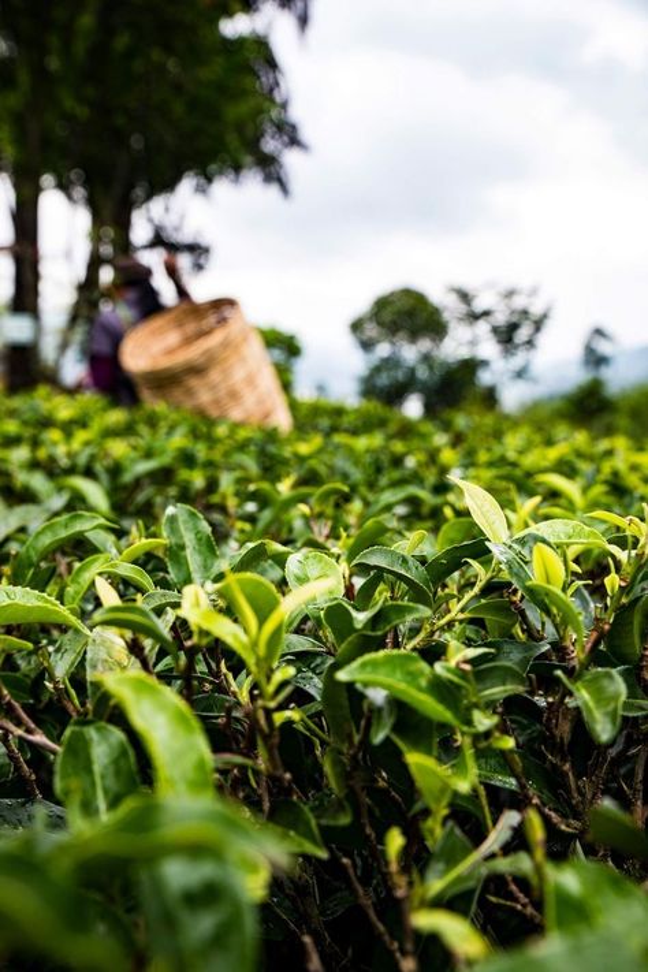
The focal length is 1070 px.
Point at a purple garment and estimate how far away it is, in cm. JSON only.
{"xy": [114, 338], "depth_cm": 383.1}
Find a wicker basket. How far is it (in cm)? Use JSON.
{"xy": [207, 364], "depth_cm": 315.3}
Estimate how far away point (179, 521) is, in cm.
150.6
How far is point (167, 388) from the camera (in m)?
3.199
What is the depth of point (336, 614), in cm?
137.4
